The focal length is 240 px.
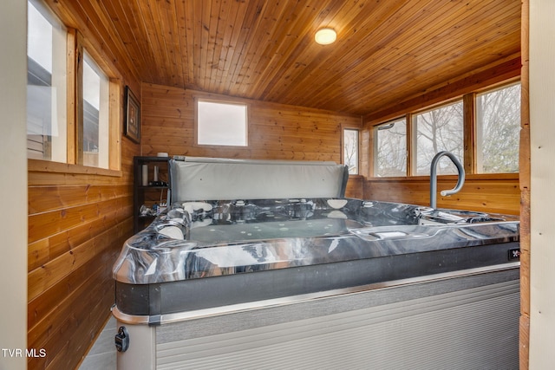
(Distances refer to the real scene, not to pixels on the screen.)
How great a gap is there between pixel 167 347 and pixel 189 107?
12.6ft

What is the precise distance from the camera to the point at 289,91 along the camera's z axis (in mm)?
3789

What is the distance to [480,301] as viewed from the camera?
0.88 m

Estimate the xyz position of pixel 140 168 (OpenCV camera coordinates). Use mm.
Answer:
(-1799, -217, 3154)

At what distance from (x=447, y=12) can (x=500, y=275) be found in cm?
221

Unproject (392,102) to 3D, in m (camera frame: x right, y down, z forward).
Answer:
(2.02, -1.45, 4.21)

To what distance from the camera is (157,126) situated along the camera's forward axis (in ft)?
12.1

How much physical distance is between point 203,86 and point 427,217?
3455 mm

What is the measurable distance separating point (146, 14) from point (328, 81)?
2.28 m

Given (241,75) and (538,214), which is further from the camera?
(241,75)

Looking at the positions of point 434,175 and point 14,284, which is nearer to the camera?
point 14,284

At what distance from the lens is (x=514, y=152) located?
270cm

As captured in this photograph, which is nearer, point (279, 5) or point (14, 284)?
point (14, 284)

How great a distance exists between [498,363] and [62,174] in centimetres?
213

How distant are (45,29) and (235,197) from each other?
1.71 meters

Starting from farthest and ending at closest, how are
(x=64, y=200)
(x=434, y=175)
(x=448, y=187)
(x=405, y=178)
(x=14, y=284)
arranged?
(x=405, y=178) > (x=448, y=187) > (x=434, y=175) > (x=64, y=200) > (x=14, y=284)

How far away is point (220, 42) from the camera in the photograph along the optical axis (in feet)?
8.05

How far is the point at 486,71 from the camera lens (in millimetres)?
2918

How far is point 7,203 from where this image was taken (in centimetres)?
54

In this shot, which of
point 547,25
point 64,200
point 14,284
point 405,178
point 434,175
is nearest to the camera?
point 547,25

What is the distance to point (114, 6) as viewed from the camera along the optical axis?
1.87 meters

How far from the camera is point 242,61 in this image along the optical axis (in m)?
2.86

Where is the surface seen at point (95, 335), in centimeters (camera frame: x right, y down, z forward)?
(-124, 103, 163)
